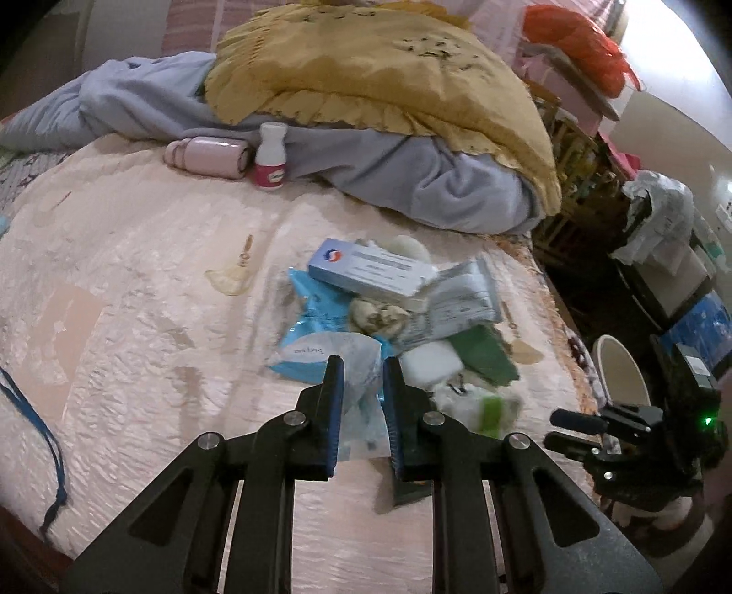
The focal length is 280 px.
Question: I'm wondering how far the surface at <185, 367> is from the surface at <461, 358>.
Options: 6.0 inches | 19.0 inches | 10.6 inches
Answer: 10.6 inches

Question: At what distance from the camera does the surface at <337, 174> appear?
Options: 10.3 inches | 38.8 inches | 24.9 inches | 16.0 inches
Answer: 16.0 inches

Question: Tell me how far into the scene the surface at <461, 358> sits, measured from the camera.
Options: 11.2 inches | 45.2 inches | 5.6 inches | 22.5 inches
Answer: 11.2 inches

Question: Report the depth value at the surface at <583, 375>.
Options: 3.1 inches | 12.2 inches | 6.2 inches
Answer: 12.2 inches

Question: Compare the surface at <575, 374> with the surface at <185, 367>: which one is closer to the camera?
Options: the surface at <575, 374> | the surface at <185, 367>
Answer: the surface at <185, 367>

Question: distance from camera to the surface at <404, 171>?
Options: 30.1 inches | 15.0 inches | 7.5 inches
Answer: 15.0 inches

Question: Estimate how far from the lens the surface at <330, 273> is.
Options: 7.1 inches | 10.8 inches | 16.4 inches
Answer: 10.8 inches

